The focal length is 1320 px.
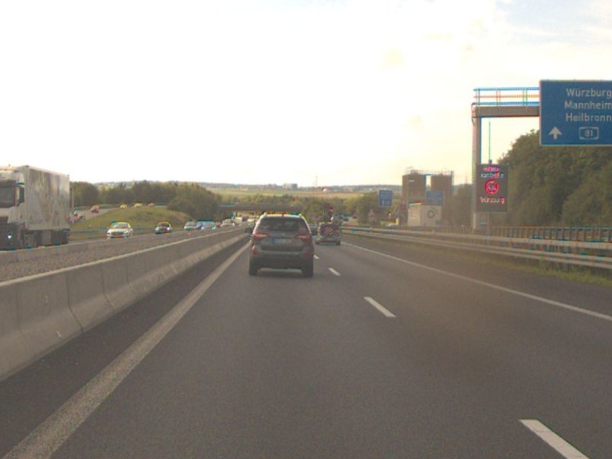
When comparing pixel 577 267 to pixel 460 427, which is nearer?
pixel 460 427

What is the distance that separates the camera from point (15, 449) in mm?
8757

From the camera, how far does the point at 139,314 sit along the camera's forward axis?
21.1 m

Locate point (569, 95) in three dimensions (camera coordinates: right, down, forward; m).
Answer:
(14.72, -7.13, 73.61)

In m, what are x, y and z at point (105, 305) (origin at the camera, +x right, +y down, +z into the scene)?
(-3.04, 1.10, 20.13)

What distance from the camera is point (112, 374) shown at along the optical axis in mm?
13081

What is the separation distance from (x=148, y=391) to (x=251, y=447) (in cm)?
299

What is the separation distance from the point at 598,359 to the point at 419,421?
18.5 ft

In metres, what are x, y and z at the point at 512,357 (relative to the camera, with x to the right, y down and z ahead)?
(2.40, 1.42, 15.32)

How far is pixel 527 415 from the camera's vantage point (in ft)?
35.0

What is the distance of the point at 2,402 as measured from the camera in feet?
36.0

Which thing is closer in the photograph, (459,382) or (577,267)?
(459,382)

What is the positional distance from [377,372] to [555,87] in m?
62.1

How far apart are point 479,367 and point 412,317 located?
7.50 metres

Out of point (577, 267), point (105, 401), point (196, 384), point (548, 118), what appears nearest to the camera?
point (105, 401)

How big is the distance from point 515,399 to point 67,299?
24.4ft

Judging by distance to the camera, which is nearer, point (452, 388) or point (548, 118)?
point (452, 388)

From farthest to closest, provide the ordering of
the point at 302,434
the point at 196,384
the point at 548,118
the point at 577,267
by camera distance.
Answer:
the point at 548,118 > the point at 577,267 > the point at 196,384 > the point at 302,434

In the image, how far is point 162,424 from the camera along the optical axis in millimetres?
10042

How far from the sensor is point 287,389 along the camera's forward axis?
12.2 metres

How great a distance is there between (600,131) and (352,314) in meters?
54.0

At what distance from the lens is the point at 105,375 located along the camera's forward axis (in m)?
12.9

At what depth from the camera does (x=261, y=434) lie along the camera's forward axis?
9.51 metres
